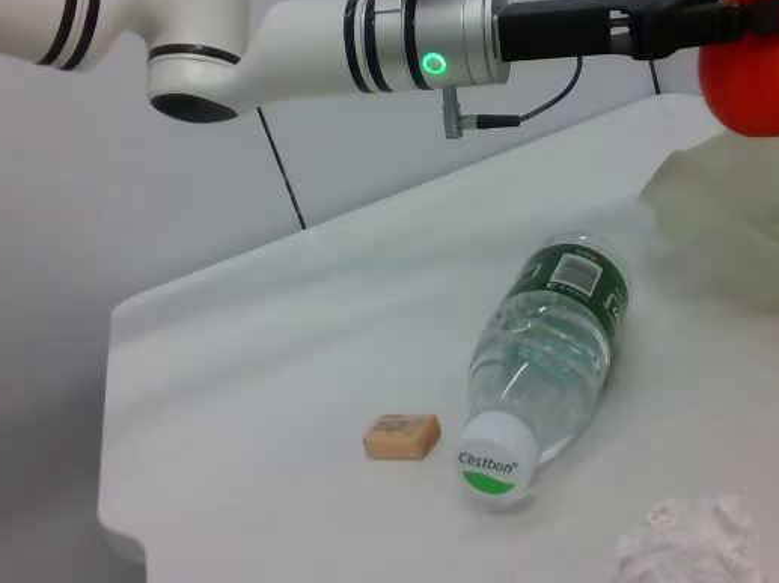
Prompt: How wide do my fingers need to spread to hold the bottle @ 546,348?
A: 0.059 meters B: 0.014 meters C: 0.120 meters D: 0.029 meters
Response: A

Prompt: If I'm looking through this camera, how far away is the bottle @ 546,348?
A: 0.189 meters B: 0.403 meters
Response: B

